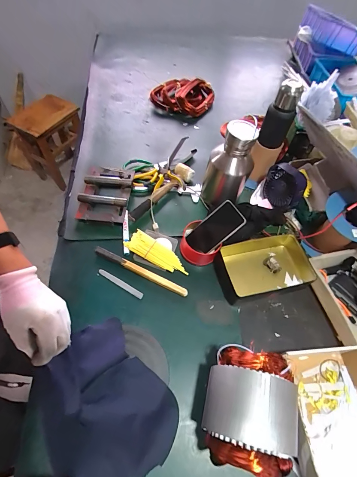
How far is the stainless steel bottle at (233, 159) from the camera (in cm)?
73.2
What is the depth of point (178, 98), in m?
1.00
